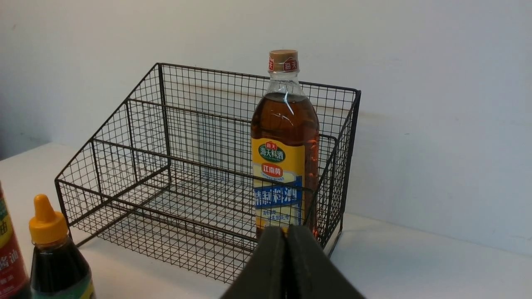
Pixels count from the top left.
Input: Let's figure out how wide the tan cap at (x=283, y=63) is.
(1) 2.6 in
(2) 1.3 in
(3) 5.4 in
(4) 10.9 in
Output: (2) 1.3 in
